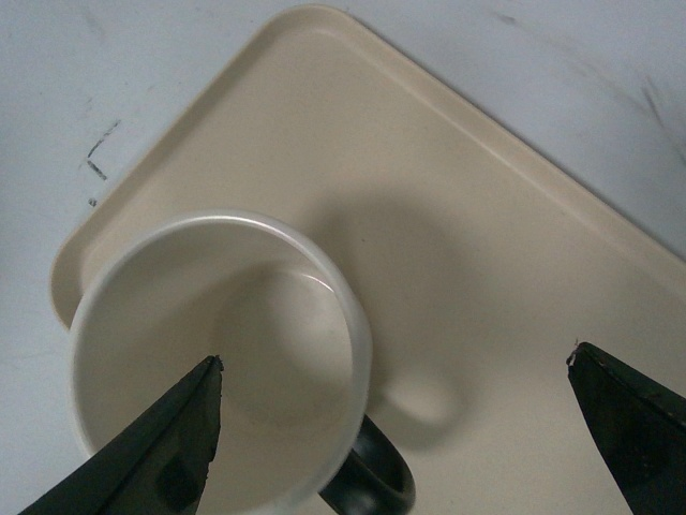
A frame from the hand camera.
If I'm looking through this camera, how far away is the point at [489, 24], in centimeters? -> 24 centimeters
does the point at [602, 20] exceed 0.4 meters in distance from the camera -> No
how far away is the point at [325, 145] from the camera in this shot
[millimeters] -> 235 millimeters
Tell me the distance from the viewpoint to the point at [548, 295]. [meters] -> 0.21 meters
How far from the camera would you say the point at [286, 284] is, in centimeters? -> 21 centimeters
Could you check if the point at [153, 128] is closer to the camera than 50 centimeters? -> Yes
